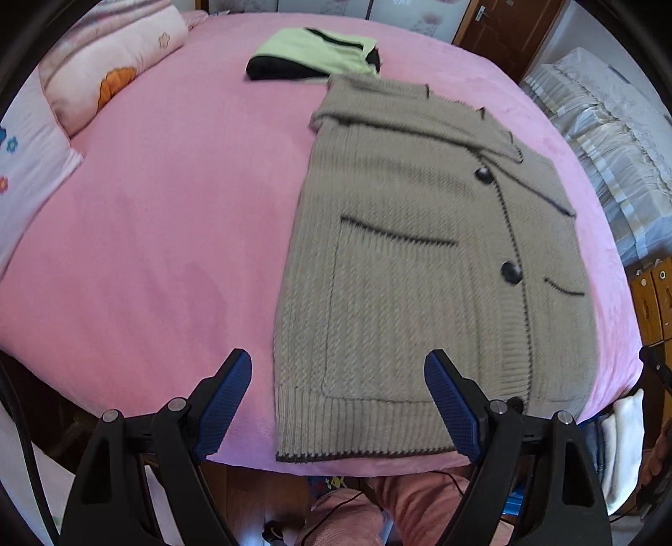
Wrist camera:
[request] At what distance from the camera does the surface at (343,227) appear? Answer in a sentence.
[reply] From the viewpoint of this photo, the surface at (343,227) is 236 millimeters away.
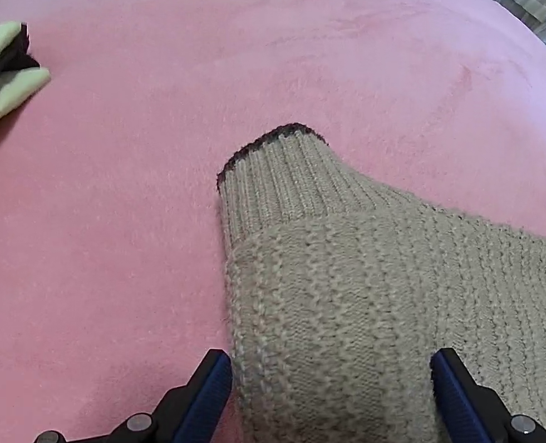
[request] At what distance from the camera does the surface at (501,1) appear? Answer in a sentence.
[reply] From the viewpoint of this photo, the surface at (501,1) is 995 millimeters away.
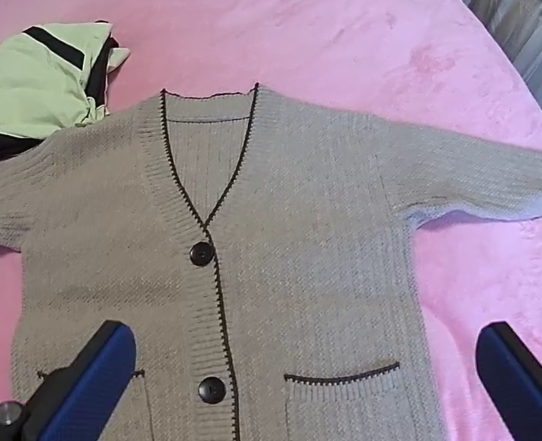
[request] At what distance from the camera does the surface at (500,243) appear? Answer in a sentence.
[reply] From the viewpoint of this photo, the surface at (500,243) is 517 millimeters away.
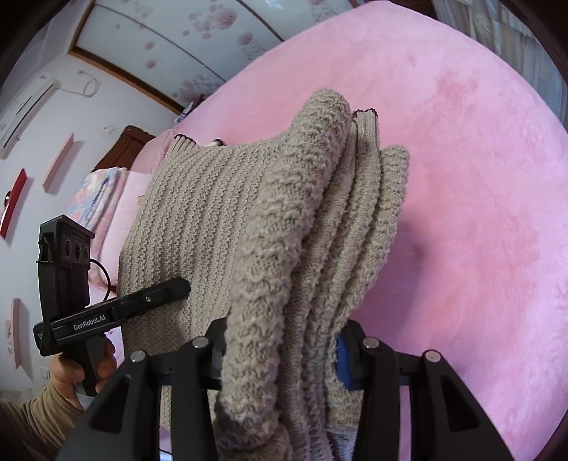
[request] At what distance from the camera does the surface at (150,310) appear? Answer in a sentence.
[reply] From the viewpoint of this photo, the surface at (150,310) is 148 millimeters away.
